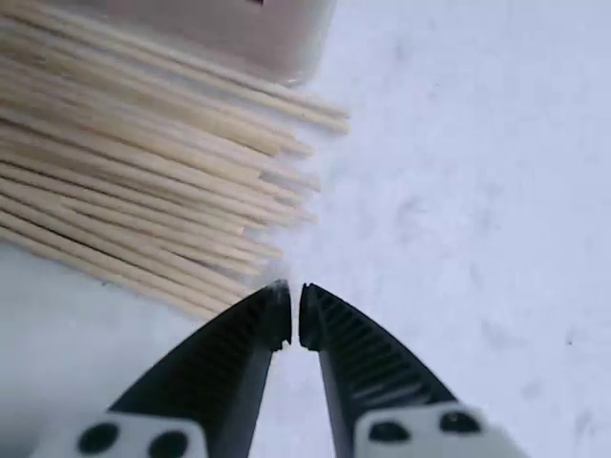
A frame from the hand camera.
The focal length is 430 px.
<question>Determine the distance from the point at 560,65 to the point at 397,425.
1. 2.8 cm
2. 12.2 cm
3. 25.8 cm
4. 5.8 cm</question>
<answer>3</answer>
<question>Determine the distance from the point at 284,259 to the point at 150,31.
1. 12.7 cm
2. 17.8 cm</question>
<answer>1</answer>
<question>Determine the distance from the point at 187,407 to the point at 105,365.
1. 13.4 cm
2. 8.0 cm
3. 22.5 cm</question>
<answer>1</answer>
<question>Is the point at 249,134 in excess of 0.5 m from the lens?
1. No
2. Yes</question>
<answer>1</answer>
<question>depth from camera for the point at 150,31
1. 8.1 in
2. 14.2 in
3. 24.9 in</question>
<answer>1</answer>
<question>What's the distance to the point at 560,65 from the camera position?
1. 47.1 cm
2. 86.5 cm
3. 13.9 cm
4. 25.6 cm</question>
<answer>4</answer>
